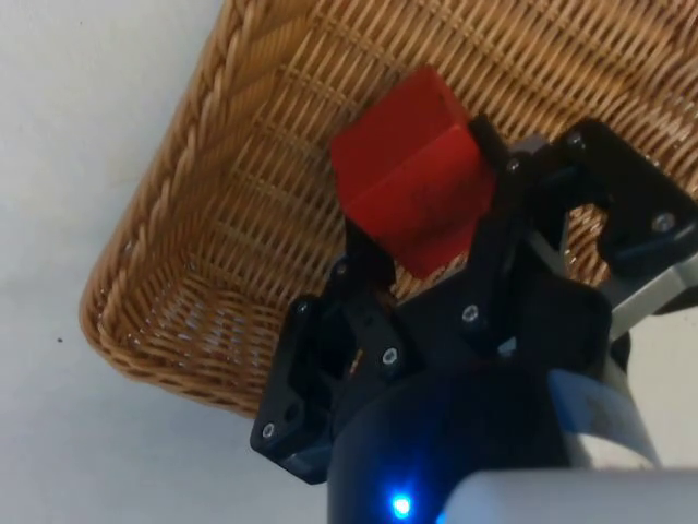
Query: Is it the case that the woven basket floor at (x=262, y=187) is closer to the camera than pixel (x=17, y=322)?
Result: yes
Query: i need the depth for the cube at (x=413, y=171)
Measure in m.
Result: ~0.210 metres
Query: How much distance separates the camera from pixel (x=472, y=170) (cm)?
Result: ~21.1 centimetres
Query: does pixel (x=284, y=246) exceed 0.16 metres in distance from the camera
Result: yes
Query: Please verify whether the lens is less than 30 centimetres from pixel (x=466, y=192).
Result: yes
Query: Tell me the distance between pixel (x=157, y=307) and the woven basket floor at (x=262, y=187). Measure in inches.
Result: ~2.9 inches
